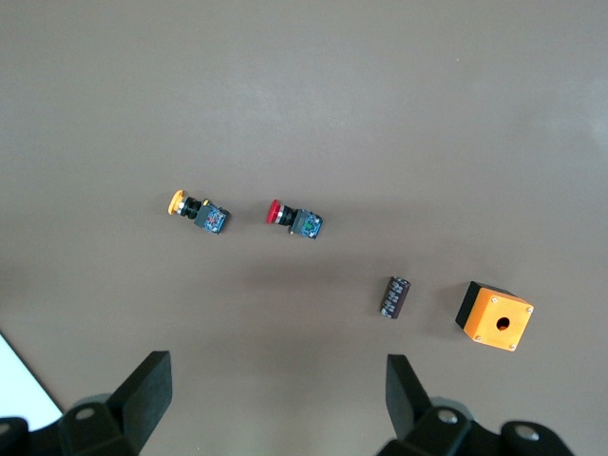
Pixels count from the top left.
depth difference (the surface at (584,406) farther than the surface at (123,68)): 15 centimeters.
Distance (the surface at (58,337), the surface at (363,293)): 50 centimeters.
depth reading for the surface at (287,21): 51 centimeters.
